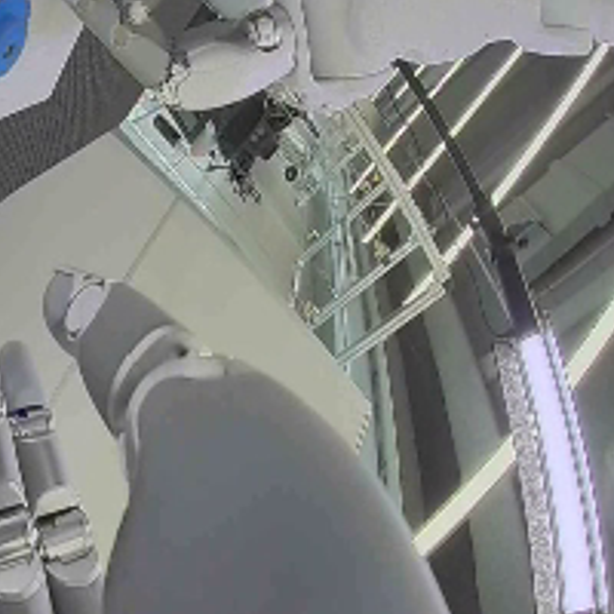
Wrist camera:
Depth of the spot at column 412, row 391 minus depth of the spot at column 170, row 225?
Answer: 141 cm.
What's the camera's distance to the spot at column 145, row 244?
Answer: 102 cm.
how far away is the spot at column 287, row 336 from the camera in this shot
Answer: 123 cm.
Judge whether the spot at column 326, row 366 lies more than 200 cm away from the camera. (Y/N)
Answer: N.
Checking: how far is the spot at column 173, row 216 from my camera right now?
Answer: 108 cm.
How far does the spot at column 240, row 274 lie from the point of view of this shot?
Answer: 118 cm.
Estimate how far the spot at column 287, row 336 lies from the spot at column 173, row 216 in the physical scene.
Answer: 42 cm.
